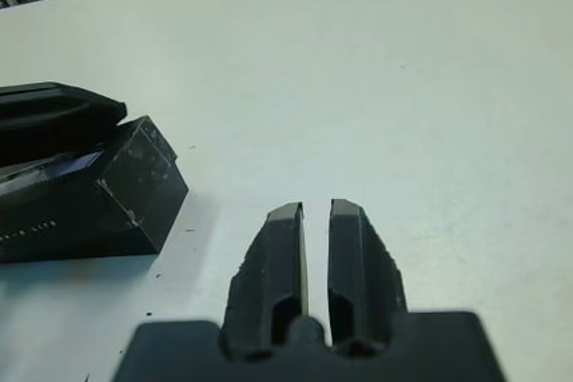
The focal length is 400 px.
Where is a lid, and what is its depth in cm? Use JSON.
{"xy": [78, 199], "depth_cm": 17.1}
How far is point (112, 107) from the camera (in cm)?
18.3
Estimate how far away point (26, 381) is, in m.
0.154
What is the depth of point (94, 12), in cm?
54.5
